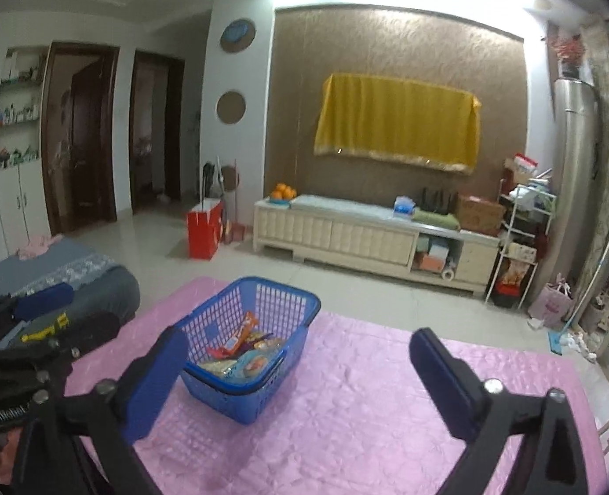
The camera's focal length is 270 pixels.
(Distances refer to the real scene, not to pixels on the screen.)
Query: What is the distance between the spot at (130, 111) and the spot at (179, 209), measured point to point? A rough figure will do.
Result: 1.4 metres or so.
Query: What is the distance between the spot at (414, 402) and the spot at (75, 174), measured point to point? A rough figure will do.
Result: 4.0 metres or so.
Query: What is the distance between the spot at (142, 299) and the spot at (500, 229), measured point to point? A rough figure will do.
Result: 2.3 metres or so.
